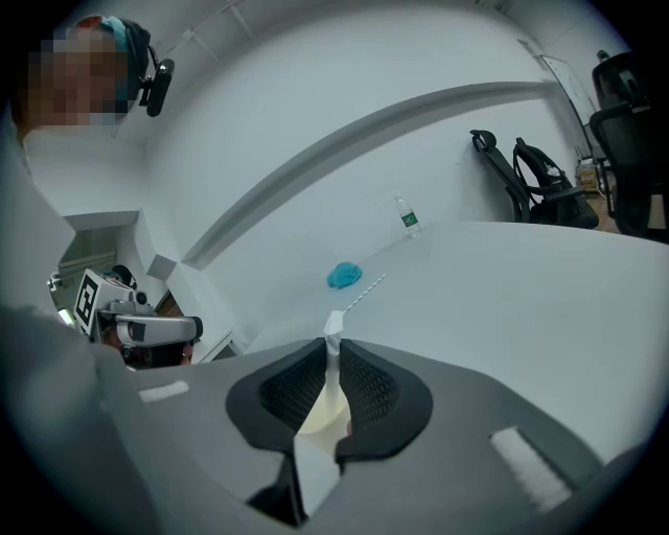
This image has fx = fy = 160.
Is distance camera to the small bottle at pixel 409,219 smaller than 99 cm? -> yep
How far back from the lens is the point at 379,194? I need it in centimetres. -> 95.6 cm
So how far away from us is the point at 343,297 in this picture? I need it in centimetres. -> 55.6 cm
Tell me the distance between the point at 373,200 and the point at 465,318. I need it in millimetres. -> 919 mm
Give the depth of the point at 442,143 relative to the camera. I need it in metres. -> 0.823 m
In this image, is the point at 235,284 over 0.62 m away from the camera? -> yep
